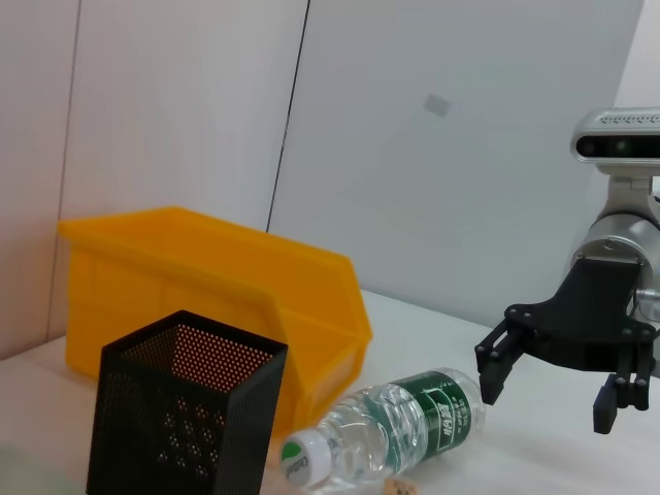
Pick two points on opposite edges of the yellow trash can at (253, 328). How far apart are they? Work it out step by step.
Physical size: about 23.6 cm
Edges: (69, 272), (362, 361)
Size in the image = sqrt((362 - 69)^2 + (361 - 272)^2) = 306 px
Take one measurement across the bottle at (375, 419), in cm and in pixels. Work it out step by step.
Physical size: about 5.9 cm
Edges: (364, 389), (397, 473)
Size in the image = sqrt((397 - 364)^2 + (473 - 389)^2) = 90 px
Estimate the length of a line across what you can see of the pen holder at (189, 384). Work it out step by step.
Physical size: about 9.3 cm
Edges: (97, 398), (273, 418)
Size in the image = sqrt((273 - 97)^2 + (418 - 398)^2) = 177 px
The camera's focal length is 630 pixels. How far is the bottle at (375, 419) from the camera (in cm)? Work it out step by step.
Distance = focal length * physical size / size in the image = 630 * 5.9 / 90 = 41.3 cm
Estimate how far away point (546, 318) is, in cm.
41.5
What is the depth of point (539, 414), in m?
0.591
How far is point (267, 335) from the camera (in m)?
0.413
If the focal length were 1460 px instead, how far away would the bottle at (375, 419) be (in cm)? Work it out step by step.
Distance = focal length * physical size / size in the image = 1460 * 5.9 / 90 = 95.7 cm
